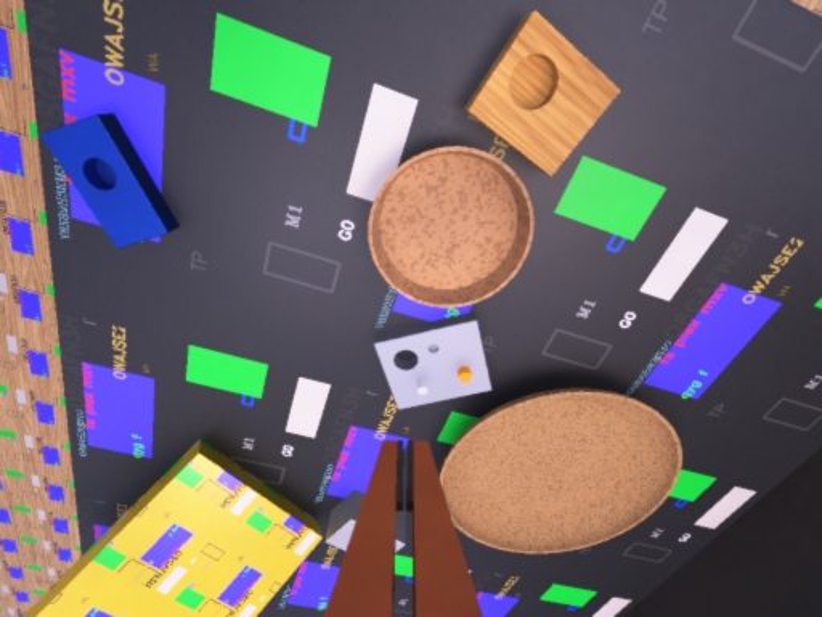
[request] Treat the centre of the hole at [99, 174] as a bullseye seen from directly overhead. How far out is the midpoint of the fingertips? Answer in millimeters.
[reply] 191 millimeters
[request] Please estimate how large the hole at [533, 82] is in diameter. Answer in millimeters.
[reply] 26 millimeters
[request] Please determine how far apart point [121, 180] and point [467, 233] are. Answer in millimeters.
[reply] 215 millimeters
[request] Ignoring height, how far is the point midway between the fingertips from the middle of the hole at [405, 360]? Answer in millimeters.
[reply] 77 millimeters
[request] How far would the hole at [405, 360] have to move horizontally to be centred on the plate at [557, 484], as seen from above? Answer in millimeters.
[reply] 186 millimeters
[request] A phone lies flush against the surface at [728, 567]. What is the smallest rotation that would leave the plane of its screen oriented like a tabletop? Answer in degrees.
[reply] 90 degrees
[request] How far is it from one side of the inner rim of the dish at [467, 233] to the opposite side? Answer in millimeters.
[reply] 99 millimeters
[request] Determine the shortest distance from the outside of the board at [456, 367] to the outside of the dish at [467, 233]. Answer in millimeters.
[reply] 20 millimeters
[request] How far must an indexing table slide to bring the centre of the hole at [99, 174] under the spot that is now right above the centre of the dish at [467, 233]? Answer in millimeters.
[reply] 213 millimeters
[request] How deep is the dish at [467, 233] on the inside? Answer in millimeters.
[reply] 17 millimeters
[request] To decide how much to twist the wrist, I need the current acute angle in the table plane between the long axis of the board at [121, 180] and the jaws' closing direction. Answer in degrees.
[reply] 73 degrees
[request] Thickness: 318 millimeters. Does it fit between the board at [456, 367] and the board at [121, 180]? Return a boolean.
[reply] False
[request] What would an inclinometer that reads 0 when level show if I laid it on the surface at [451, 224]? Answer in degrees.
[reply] 0 degrees
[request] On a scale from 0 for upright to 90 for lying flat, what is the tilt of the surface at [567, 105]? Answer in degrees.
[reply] 90 degrees
